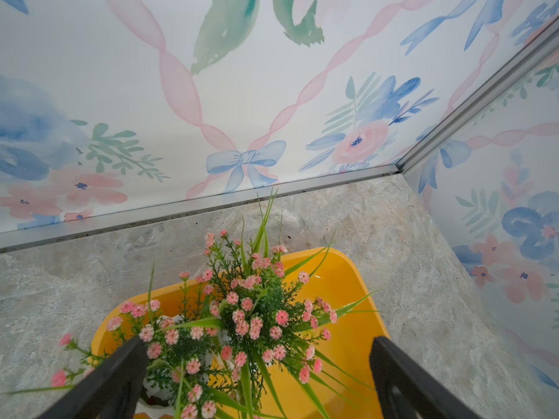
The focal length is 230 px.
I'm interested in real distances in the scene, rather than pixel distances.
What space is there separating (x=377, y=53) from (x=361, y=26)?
0.058 meters

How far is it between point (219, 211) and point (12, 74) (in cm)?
28.2

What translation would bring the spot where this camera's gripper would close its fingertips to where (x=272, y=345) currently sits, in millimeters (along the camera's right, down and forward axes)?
(2, 60, 110)

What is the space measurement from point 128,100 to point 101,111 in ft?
0.098

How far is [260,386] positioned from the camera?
192 mm

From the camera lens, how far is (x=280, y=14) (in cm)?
23.7

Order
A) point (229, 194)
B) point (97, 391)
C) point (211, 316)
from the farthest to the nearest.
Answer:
point (229, 194)
point (211, 316)
point (97, 391)

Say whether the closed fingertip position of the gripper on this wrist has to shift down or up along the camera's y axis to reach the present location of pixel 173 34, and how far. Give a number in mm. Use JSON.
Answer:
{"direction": "up", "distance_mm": 201}

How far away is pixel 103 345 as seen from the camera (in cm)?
22.0

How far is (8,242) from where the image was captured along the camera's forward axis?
0.283 m

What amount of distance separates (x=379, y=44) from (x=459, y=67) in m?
0.225

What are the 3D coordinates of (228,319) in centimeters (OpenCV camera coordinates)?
(-4.7, 9.3, 20.8)

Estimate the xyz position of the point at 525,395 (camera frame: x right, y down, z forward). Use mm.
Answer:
(452, 323, 470)

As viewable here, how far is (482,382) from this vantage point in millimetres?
448

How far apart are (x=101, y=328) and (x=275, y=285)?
0.185 m

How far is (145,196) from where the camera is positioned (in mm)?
359

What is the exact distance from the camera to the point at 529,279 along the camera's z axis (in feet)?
1.774

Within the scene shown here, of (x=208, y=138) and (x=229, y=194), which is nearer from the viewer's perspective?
(x=208, y=138)

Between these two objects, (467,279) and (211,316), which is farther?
(467,279)

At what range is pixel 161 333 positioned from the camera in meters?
0.173

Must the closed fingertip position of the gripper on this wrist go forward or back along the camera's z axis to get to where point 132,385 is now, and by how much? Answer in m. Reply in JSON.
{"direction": "back", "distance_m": 0.017}

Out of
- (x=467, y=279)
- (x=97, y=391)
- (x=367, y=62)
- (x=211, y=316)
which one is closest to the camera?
(x=97, y=391)

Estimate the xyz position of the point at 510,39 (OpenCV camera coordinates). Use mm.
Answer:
(395, -274, 447)

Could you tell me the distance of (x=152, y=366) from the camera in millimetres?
169

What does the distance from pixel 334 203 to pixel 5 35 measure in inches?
19.41

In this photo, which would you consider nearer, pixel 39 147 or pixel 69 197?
pixel 39 147

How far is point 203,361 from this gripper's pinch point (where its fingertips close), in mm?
124
